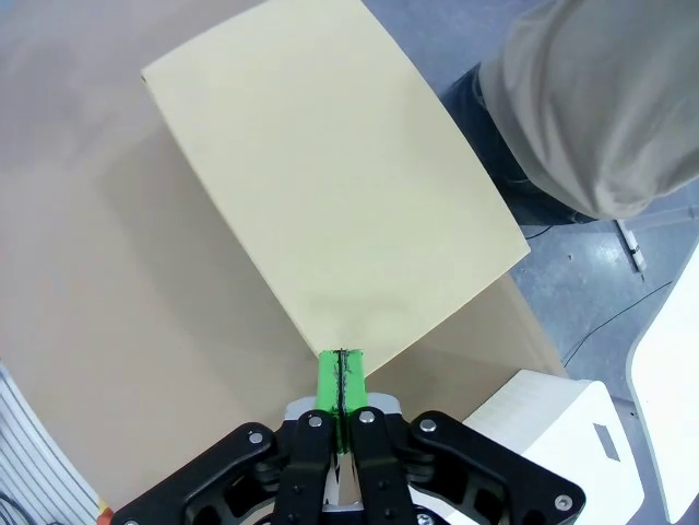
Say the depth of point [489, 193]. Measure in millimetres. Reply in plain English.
From the lens, point [489, 193] is about 334 mm away.
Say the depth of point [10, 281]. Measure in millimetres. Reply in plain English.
From the lens, point [10, 281] is about 366 mm away.
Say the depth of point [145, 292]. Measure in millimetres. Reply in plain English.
From the lens, point [145, 292] is about 397 mm away.
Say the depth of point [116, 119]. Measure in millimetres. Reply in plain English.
From the lens, point [116, 119] is about 395 mm away.
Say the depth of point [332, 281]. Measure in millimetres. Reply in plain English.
From the lens, point [332, 281] is about 309 mm away.
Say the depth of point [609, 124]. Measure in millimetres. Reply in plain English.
From the lens, point [609, 124] is about 381 mm away.
